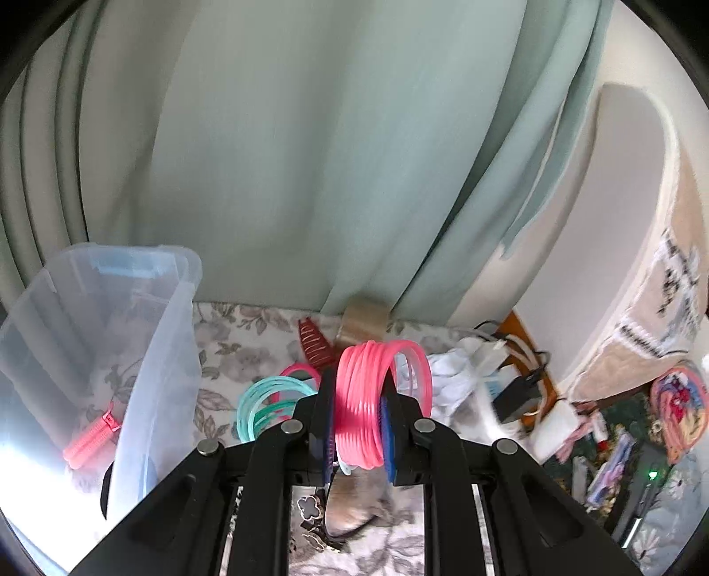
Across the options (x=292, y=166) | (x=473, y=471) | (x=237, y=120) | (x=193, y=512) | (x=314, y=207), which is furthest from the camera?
(x=314, y=207)

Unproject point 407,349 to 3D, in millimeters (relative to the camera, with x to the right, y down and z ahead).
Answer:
(26, 23, 132)

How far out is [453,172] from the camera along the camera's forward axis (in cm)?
25.1

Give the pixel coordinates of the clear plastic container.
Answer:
[146,355]

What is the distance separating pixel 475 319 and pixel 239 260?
0.431 m

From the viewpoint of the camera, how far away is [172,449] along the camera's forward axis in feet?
0.570

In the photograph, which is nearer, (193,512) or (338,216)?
(193,512)

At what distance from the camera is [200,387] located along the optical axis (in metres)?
0.286

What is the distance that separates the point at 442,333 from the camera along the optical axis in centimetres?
47.5

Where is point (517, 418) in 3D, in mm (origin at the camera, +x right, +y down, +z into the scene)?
(235, 164, 314)

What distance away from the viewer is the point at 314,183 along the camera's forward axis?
283mm

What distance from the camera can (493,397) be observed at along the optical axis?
1.155ft

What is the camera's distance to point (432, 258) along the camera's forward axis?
0.356 metres

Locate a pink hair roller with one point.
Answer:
(91, 439)

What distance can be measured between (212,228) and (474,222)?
12.67 inches

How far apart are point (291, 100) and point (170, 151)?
0.142 meters

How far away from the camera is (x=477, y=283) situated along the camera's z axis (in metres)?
0.440

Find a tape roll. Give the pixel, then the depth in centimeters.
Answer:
(366, 317), 34.1 centimeters

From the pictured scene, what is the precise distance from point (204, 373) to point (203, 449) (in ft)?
0.929

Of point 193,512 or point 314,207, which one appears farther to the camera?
point 314,207
